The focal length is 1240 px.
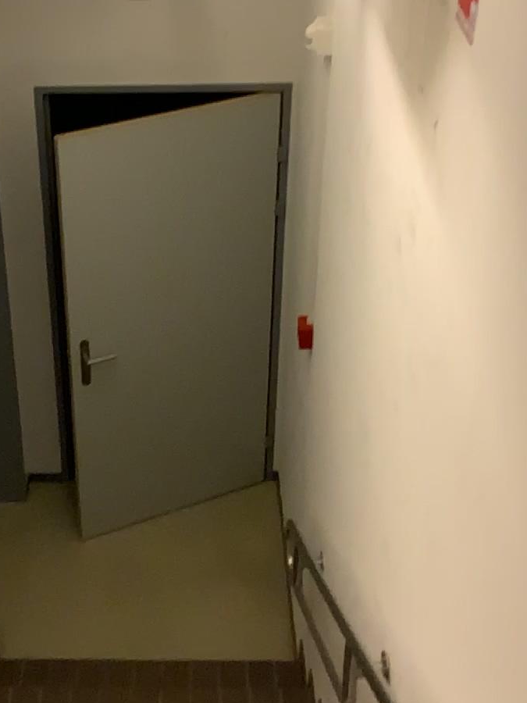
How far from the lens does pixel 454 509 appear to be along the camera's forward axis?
2187mm

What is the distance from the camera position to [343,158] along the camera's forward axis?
3.41 m

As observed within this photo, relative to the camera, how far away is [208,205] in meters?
4.92

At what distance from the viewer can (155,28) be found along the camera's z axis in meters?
4.60

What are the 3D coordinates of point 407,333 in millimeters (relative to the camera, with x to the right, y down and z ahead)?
(293, -38, 2577)

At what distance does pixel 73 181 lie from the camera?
4.54 meters

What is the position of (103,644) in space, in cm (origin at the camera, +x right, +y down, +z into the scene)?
(-62, 113, 489)

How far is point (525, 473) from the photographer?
5.65 feet

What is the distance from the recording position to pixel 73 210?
4.60 metres

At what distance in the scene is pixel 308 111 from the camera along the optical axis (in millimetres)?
4580

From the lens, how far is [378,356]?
2.94 meters
